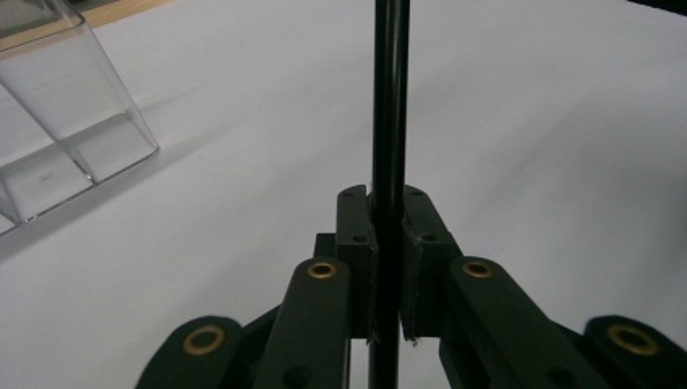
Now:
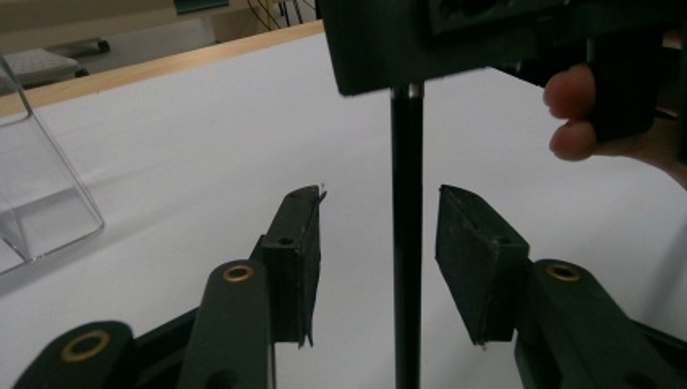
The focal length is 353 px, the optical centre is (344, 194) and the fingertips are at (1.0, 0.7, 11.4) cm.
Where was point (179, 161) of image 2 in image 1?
[218, 82]
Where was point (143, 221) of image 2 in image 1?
[197, 142]
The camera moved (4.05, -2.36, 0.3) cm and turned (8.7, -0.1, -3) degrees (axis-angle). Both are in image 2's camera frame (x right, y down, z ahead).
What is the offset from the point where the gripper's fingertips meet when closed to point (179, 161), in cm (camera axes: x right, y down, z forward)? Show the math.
In image 1: (218, 82)
Lens distortion: small
Without the rotation = (218, 82) rotated by (-8.7, 0.1, 3) degrees = (228, 133)
Parallax in x = 228 − 179 = 49 px
Pixels from centre = 228 − 344 = -116 px
Depth = (focal length × move right − pixels from centre × move ahead) / parallax = (353 × 4.05 − (-116) × 0.3) / 49 = (1429.65 − (-34.8)) / 49 = 1464.45 / 49 = 29.9 cm
Right of the camera = (x − centre x) × depth / focal length = (179 − 344) × 29.9 / 353 = -14.0 cm
Down from the camera = (y − centre y) × depth / focal length = (161 − 194) × 29.9 / 353 = -2.8 cm
From the fingertips = (right, down, depth) − fingertips = (-14.0, -2.8, 29.9) − (1.0, 0.7, 11.4) = (-15.0, -3.5, 18.5) cm
Would the fingertips close on that exact spot? no
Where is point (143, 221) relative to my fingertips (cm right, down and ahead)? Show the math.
In image 1: (197, 142)
Lens distortion: small
Without the rotation = (197, 142) rotated by (-8.7, 0.1, 3) degrees = (201, 188)
Parallax in x = 201 − 143 = 58 px
Pixels from centre = 201 − 344 = -143 px
Depth = (focal length × move right − pixels from centre × move ahead) / parallax = (353 × 4.05 − (-143) × 0.3) / 58 = (1429.65 − (-42.9)) / 58 = 1472.55 / 58 = 25.4 cm
Right of the camera = (x − centre x) × depth / focal length = (143 − 344) × 25.4 / 353 = -14.5 cm
Down from the camera = (y − centre y) × depth / focal length = (221 − 194) × 25.4 / 353 = 1.9 cm
From the fingertips = (right, down, depth) − fingertips = (-14.5, 1.9, 25.4) − (1.0, 0.7, 11.4) = (-15.5, 1.2, 14.0) cm
Would the fingertips close on that exact spot? no
